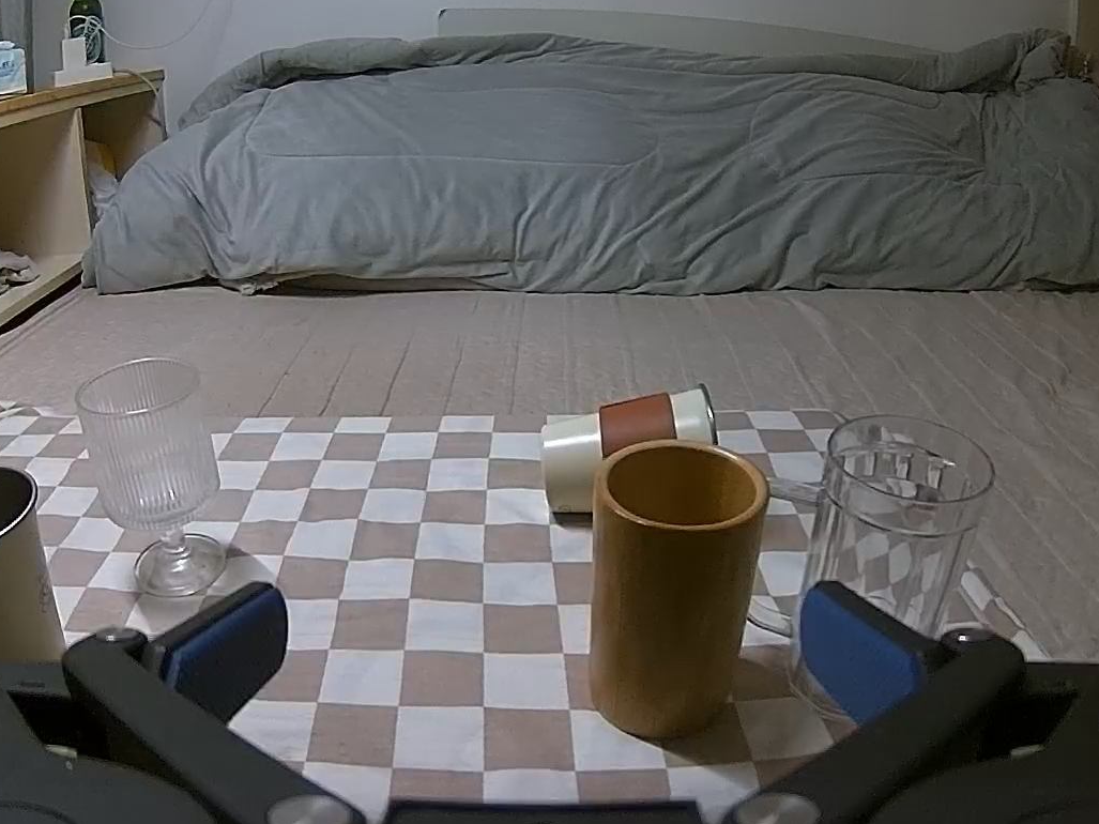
Question: Looking at the picture, what's the actual width of the wooden cup in millimetres? Answer in JSON.
Answer: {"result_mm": 64}

Question: From the camera, how far is the grey duvet in millimetres? Answer in JSON.
Answer: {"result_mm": 1143}

Question: What is the distance between the camera and the wooden cup in millimetres? Answer in JSON.
Answer: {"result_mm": 301}

